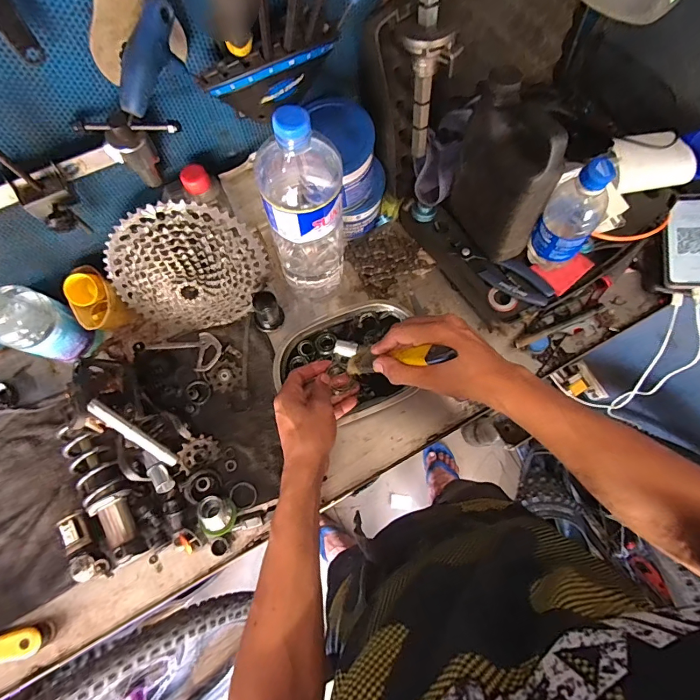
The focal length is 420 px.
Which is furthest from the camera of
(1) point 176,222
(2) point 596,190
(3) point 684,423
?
(3) point 684,423

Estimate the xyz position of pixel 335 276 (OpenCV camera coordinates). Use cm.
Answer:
(-2.1, -11.0, 62.1)

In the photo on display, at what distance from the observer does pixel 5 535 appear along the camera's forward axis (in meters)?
0.55

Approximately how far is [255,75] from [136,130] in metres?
0.12

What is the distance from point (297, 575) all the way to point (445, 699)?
0.19 meters

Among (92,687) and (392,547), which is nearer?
(392,547)

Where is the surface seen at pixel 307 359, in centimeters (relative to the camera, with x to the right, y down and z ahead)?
(-6.2, 1.4, 60.4)

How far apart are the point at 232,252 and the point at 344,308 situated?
0.18 metres

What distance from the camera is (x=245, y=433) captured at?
58.4 centimetres

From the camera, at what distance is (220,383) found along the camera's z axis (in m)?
0.60

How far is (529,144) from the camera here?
0.44 m

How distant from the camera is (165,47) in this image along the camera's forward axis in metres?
0.33

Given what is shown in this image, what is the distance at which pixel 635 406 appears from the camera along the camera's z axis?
102.6 cm

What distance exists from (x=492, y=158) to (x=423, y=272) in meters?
0.20

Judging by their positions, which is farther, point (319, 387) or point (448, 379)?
point (319, 387)

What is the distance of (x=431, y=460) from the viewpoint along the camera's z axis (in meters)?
1.36

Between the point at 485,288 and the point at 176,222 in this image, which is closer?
the point at 176,222

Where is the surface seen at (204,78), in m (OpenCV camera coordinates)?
(-0.136, -0.254, 0.389)

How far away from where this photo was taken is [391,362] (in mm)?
458

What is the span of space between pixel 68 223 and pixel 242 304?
0.24 metres

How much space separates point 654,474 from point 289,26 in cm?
50.3

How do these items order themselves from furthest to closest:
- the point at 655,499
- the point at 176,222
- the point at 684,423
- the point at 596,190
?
the point at 684,423 > the point at 176,222 > the point at 596,190 > the point at 655,499

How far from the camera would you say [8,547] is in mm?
543
